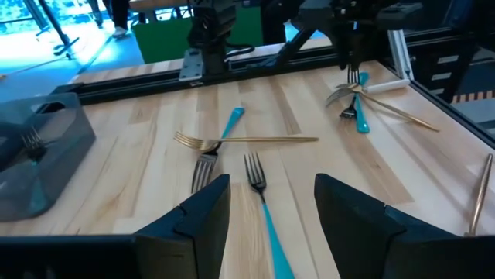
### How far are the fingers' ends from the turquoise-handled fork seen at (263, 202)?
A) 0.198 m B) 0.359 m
A

